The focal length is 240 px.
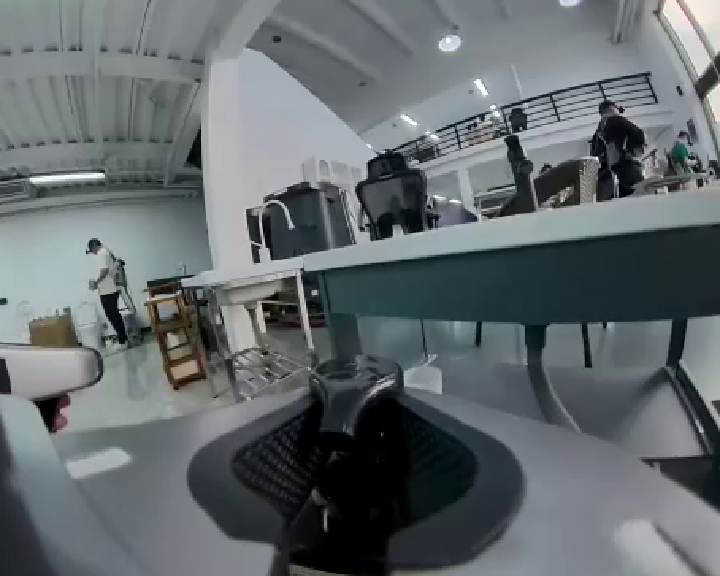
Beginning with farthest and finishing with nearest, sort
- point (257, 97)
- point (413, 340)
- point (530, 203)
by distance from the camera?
1. point (257, 97)
2. point (413, 340)
3. point (530, 203)

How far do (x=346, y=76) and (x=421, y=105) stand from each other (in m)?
2.42

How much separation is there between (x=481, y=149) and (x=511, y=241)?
6.47 metres

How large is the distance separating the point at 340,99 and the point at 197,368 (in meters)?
8.23

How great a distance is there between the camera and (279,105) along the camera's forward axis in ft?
8.81

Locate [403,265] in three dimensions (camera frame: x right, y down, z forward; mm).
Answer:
(57, -29, 308)

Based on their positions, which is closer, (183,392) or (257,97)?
(183,392)

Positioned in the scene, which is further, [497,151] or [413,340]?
[497,151]

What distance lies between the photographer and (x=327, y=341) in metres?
1.35

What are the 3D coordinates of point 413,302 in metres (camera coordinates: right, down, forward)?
(0.070, 0.019, 0.311)

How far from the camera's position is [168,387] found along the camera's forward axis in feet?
5.11

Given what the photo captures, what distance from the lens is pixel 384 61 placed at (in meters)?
5.11

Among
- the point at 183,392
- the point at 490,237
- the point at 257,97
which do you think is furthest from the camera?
the point at 257,97

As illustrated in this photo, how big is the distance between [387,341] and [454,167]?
592.2cm

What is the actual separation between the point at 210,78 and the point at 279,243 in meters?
1.46

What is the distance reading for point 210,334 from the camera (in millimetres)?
2320

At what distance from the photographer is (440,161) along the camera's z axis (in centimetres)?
567.5

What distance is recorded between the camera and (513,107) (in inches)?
177.56

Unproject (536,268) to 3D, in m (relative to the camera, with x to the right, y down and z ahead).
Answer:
(0.172, -0.016, 0.202)

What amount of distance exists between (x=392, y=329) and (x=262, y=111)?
3063mm

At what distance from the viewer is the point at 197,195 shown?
409.7 centimetres

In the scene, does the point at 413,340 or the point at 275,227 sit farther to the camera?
the point at 275,227

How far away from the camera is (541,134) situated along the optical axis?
399.8 cm
